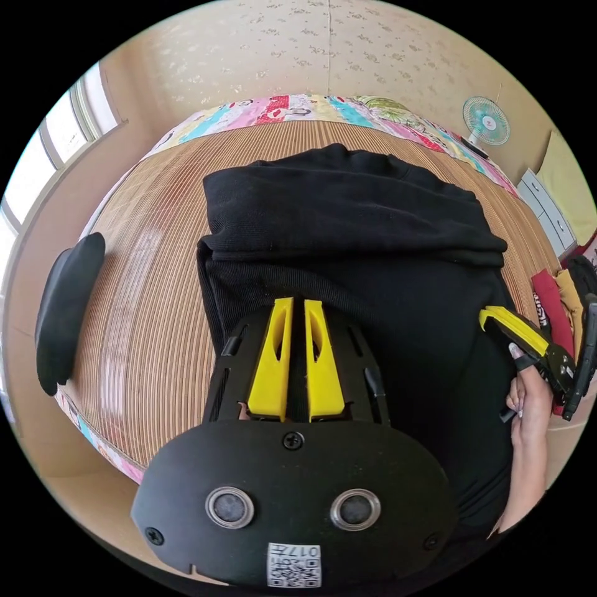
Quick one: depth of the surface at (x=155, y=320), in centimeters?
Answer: about 18.6 cm
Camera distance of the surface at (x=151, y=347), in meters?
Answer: about 0.174 m
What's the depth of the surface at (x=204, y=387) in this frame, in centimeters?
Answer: about 15.8 cm
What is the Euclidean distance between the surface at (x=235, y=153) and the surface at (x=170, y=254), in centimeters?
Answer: about 30.7 cm
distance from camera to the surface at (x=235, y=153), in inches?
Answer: about 12.5 in
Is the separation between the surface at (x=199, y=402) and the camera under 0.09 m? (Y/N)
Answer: N
